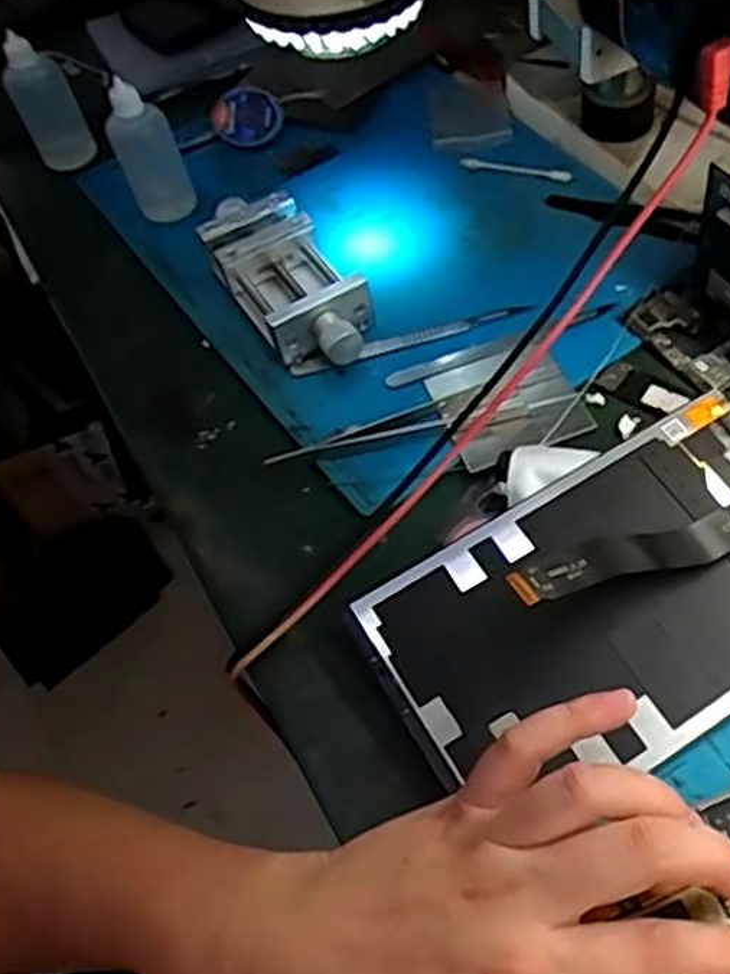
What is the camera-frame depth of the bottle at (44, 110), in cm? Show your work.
Opposite edges: (8, 30), (81, 168)
True span parallel to the image plane ≈ 10.4 cm
Span in pixels = √((81 - 8)² + (168 - 30)²) = 156 px
Focal length ≈ 900 px
Depth = focal length × true span / span in pixels = 900 × 10.4 / 156 = 60.0 cm
